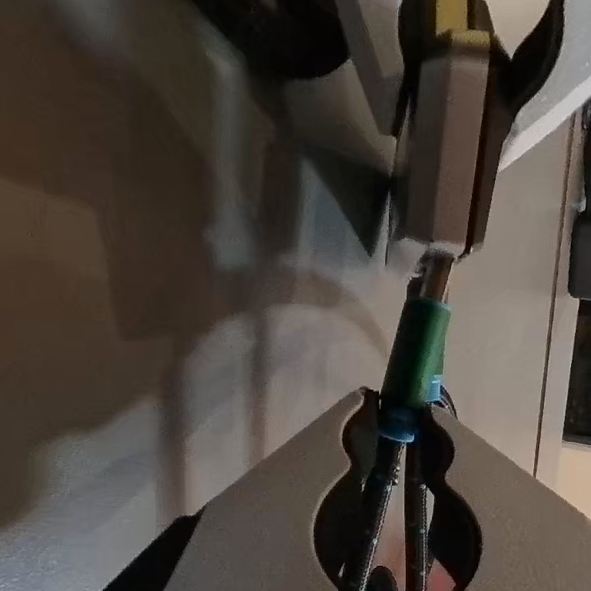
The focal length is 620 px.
**Check whether the distance from the camera to point column 234, row 29 is below 80 millimetres. True or false?**
False

**what depth is the green plug near column 415, row 351 at
[millimetres]**
About 136 millimetres

**Which is closer to the camera if you compare point column 277, row 174 and point column 111, row 503?**
Point column 111, row 503

**300 millimetres: is point column 50, row 505 farther than that from the camera? True or false?**
False

**I'm checking: point column 557, row 322 further than 300 millimetres from the camera? True or false?**
True

**Quick one: point column 584, row 66 nearer the lens than point column 290, row 370? True or false?**
True

**What is the true 3D distance from point column 50, row 505 to the green plug near column 415, row 351 (millimetres)?**
About 77 millimetres

